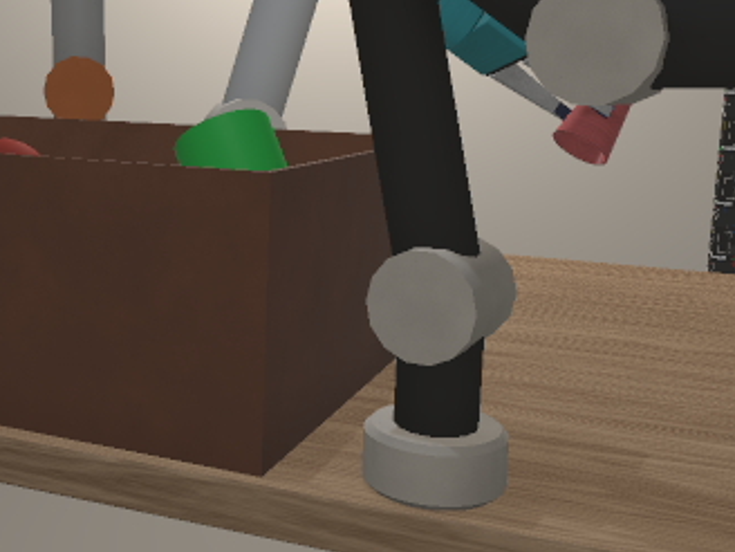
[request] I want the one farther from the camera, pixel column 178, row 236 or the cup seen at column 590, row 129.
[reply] the cup seen at column 590, row 129
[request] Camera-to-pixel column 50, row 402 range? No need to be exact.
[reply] 0.60 m
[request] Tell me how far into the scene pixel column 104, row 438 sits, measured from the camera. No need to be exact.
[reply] 0.59 m
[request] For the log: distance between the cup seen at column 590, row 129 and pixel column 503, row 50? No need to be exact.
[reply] 0.14 m
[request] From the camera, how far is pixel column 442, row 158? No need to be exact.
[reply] 0.52 m
